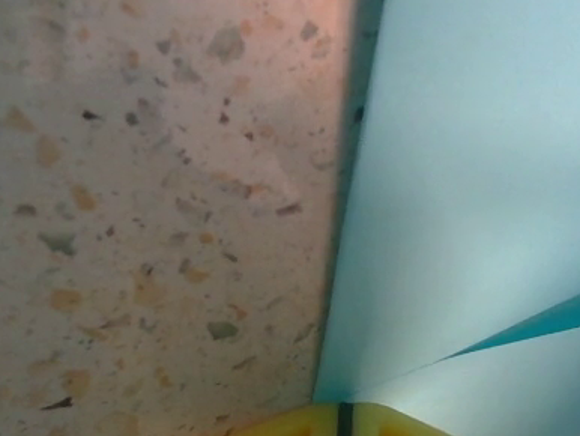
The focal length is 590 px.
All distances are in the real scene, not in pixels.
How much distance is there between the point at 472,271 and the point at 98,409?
58 mm

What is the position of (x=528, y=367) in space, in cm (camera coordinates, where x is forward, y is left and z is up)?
(11.5, -4.8, -3.0)

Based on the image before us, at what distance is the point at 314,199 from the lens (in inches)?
2.85

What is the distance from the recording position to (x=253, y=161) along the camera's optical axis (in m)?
0.07

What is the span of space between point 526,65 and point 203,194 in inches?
1.90

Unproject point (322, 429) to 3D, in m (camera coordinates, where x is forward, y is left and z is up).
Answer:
(0.079, -0.004, -0.029)

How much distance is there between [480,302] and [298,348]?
0.113 feet

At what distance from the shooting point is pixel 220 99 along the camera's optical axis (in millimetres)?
61

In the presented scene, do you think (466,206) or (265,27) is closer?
(265,27)

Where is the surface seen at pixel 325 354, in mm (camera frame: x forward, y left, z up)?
(85, -5, -20)

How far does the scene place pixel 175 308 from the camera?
0.07 meters

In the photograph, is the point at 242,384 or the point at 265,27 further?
the point at 242,384

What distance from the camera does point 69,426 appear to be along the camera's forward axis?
0.07 metres

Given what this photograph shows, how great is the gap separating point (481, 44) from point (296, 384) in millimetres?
54

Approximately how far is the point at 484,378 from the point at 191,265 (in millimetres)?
67

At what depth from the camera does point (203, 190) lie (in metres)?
0.07

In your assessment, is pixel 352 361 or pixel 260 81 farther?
pixel 352 361

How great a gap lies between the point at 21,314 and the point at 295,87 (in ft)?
0.12

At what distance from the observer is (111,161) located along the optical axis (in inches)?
2.33

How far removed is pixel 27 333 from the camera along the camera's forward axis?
6.3 cm

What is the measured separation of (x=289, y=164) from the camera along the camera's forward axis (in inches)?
2.70
